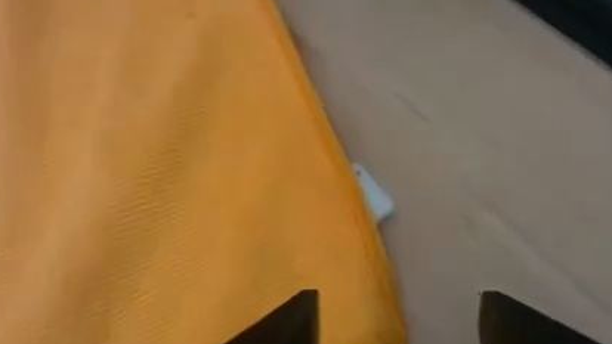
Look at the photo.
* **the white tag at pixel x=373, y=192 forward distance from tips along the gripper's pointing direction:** 4.7 centimeters
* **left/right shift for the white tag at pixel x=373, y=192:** left: 0.8 centimeters
